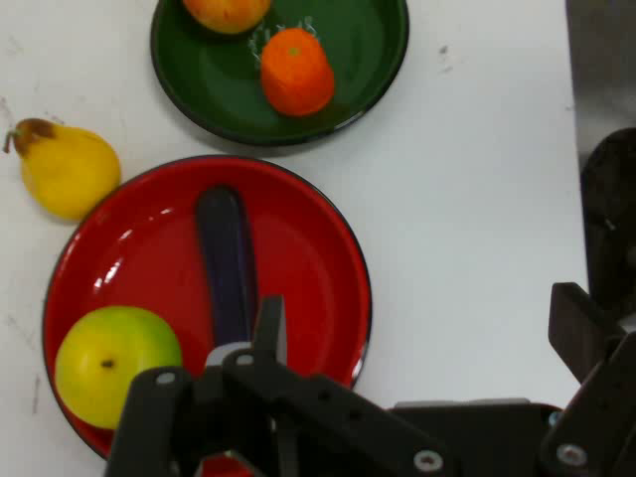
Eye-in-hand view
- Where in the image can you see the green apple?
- (114,362)
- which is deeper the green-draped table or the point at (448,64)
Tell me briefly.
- I'd need a view that shows the green-draped table, and this one doesn't.
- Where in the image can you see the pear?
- (65,169)
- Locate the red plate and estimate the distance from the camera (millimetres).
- (298,257), 467mm
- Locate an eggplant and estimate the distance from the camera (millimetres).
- (226,264), 444mm
